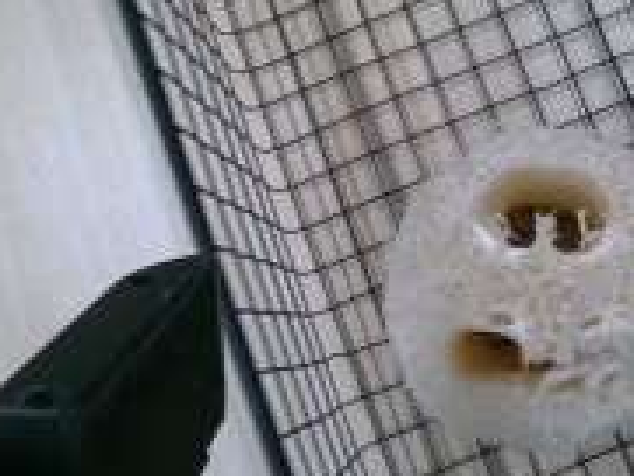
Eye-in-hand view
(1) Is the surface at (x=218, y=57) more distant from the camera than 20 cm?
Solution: yes
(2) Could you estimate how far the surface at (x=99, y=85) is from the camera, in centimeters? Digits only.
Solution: 25.1
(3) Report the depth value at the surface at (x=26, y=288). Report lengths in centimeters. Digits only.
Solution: 24.8
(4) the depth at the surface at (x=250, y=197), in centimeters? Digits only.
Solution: 23.6
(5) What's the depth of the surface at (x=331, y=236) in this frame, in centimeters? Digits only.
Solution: 22.9
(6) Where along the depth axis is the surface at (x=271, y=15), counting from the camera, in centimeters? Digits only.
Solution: 24.1
